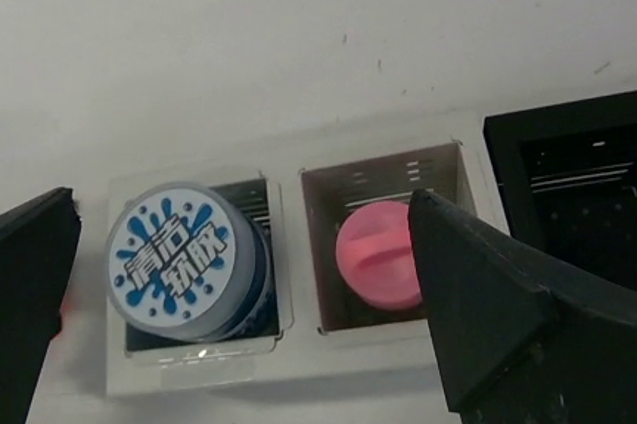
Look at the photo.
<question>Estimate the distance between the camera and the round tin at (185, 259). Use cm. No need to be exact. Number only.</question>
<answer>24</answer>
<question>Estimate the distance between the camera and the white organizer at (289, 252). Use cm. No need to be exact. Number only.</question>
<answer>26</answer>
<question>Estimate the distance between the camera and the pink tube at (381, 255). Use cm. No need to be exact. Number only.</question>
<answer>22</answer>
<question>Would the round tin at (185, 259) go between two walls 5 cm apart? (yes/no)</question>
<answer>no</answer>
